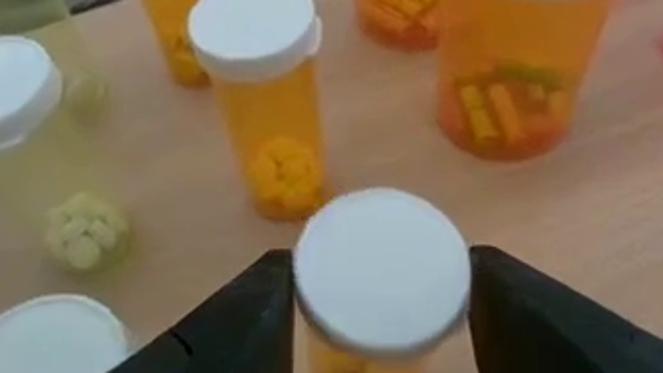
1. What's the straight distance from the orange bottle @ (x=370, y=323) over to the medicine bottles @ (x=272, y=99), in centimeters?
~6.5 centimeters
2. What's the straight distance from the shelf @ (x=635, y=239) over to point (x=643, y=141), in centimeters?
~3.4 centimeters
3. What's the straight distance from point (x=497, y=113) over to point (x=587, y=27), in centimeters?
~3.3 centimeters
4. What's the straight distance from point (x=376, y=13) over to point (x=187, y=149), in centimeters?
~7.4 centimeters
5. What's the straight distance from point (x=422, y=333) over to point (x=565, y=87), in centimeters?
~10.1 centimeters
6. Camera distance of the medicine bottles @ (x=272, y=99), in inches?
~5.5 inches
